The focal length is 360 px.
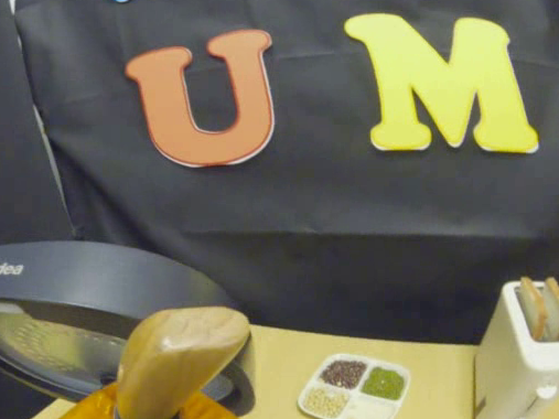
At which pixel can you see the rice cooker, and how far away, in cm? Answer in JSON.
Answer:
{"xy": [83, 305], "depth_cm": 11.5}

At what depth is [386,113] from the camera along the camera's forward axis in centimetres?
65.0

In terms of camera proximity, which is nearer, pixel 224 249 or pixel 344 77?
pixel 344 77

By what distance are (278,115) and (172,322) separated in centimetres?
64.4

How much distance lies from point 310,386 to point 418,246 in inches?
14.26

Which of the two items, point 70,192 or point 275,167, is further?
point 70,192

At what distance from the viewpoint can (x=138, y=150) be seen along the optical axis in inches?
29.11

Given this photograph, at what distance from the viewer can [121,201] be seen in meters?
0.761

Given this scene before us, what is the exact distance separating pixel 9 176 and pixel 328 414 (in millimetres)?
864

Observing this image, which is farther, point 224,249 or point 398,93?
point 224,249

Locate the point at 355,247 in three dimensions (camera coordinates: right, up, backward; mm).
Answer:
(158, -81, -708)

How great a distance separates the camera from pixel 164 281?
5.68 inches

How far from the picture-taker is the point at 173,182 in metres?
0.742

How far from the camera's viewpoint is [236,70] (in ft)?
2.187

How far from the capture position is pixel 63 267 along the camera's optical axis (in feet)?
0.417

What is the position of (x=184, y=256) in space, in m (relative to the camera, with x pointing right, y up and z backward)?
(-0.213, -0.121, -0.778)

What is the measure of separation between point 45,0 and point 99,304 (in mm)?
1020

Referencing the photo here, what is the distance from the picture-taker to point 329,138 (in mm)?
679
